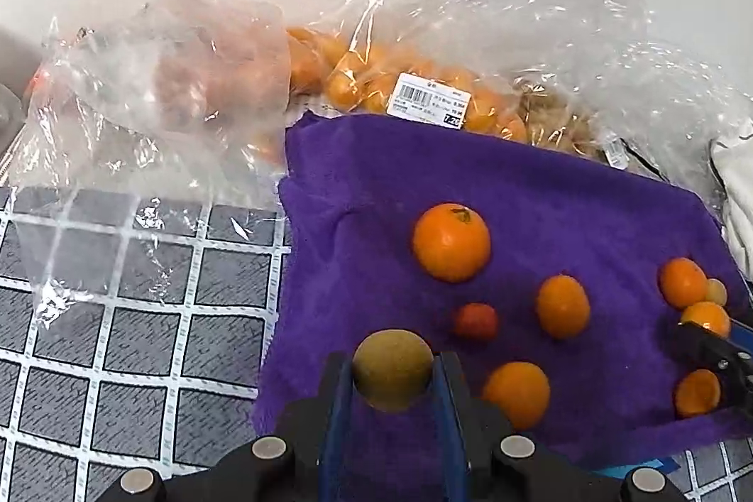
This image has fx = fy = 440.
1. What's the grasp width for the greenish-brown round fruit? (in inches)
0.9 in
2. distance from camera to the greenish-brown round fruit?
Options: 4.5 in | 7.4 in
4.5 in
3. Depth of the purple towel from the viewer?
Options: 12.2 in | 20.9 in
12.2 in
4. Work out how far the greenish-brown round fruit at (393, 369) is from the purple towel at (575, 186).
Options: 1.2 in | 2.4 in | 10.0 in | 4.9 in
10.0 in
